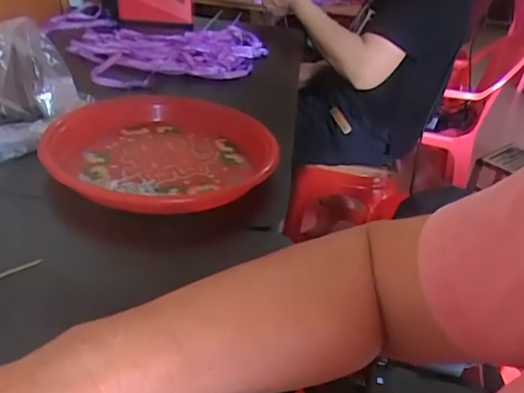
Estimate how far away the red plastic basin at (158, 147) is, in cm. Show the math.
Edges: (36, 153), (279, 153)
True span ≈ 25.9 cm
Span in the image = 279 - 36 = 243 px
Focal length ≈ 510 px
Depth = focal length × true span / span in the image = 510 × 25.9 / 243 = 54.4 cm
